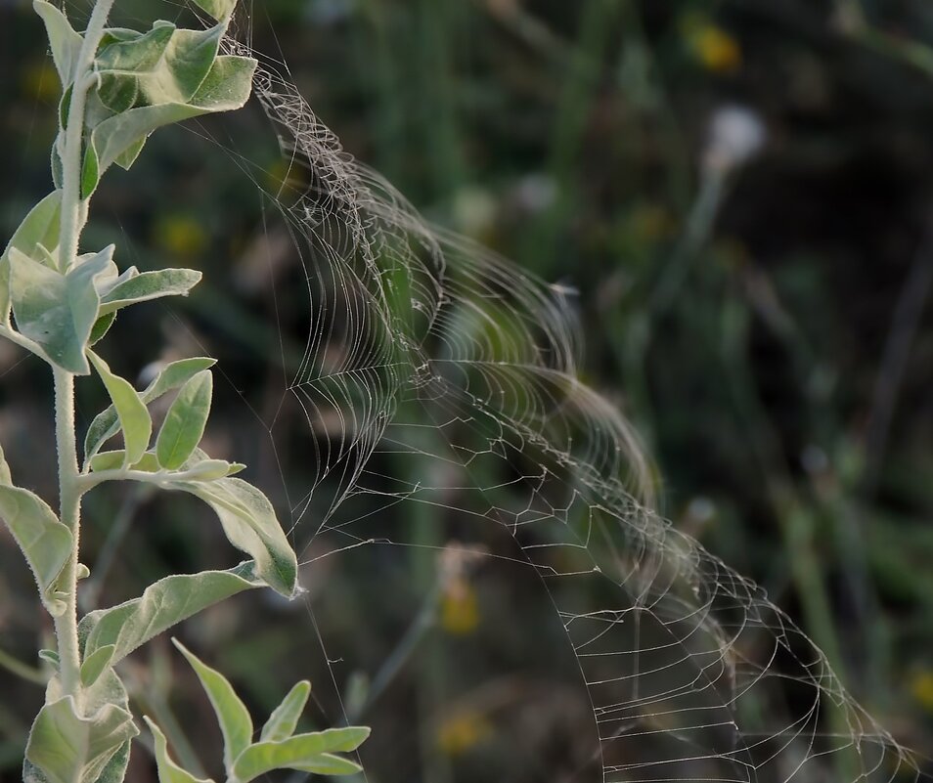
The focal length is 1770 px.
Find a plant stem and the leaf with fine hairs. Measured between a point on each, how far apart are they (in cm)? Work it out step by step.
Plant stem: pixel (74, 526), depth: about 33.9 cm
Leaf with fine hairs: pixel (160, 608), depth: about 34.6 cm
Difference in the image plane: about 2.2 cm
Depth difference = 34.6 - 33.9 = 0.7 cm
Total distance = sqrt(difference in the image plane^2 + depth difference^2) = sqrt(2.2^2 + 0.7^2) = 2.3 cm
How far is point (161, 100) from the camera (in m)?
0.332
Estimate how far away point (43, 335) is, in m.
0.316
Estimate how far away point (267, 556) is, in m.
0.343
